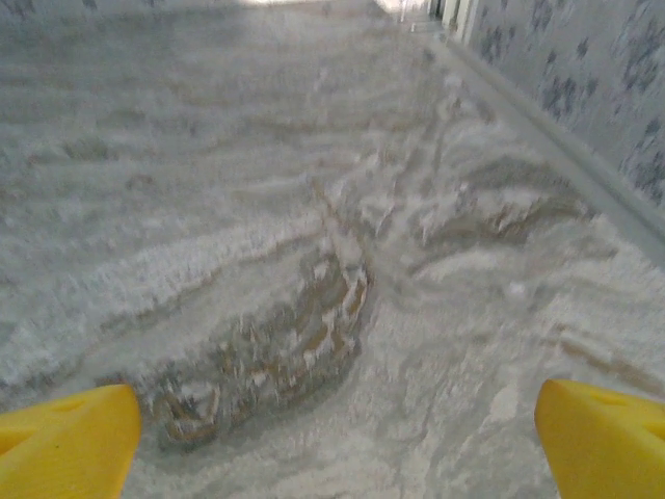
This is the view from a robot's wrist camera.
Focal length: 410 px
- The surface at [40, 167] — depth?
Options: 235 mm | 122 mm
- 235 mm
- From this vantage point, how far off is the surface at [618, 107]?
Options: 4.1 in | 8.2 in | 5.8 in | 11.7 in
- 11.7 in
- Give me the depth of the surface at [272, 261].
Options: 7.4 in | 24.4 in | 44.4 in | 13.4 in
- 7.4 in
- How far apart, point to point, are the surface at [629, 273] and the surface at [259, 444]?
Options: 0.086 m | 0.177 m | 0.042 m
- 0.177 m
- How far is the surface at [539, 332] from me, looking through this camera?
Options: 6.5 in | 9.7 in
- 6.5 in
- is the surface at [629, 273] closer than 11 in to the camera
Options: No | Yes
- Yes
